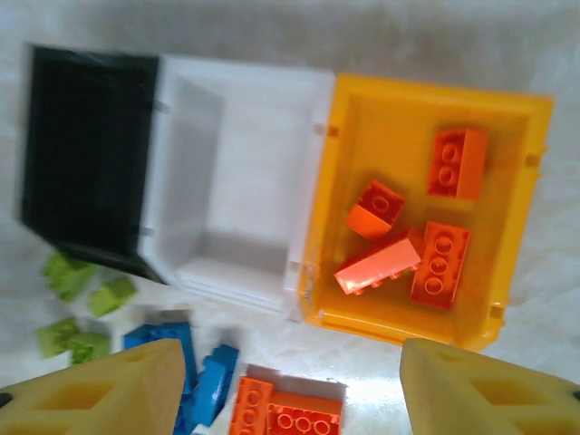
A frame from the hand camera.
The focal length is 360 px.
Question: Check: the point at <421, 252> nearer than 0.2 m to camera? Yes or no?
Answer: no

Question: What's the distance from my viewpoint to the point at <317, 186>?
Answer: 0.230 m

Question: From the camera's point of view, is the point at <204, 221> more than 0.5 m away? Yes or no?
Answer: no

